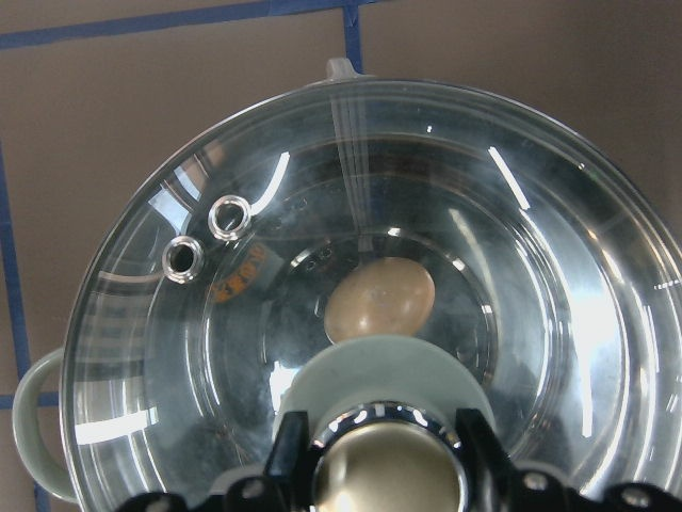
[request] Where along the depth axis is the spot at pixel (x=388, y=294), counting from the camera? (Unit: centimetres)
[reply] Looks like 26.6 cm.
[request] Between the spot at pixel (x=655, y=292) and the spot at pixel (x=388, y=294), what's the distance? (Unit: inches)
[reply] I get 4.9 in.
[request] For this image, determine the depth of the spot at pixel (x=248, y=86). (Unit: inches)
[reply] The spot at pixel (x=248, y=86) sits about 12.2 in away.
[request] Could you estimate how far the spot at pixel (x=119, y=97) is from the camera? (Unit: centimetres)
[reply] I'd say 31.5 cm.
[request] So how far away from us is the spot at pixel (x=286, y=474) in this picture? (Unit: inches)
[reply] Somewhere near 4.7 in.
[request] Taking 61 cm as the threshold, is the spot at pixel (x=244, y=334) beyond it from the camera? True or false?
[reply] False.
